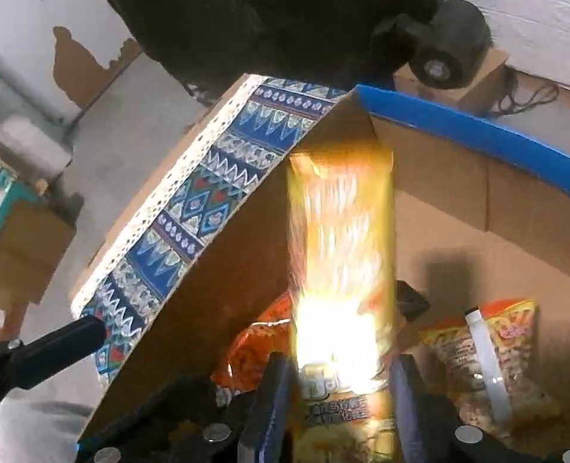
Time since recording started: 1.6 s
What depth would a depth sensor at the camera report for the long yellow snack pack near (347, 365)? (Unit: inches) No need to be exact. 4
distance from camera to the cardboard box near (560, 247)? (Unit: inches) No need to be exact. 7
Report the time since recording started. 1.6 s
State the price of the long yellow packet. Can't tell from the photo
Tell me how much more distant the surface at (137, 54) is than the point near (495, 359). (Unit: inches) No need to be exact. 76
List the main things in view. Cardboard boxes, shiny packets, patterned cloth strip, black gripper
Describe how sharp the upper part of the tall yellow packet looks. Blurry, with streaks of glare
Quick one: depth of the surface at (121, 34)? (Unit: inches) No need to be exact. 76
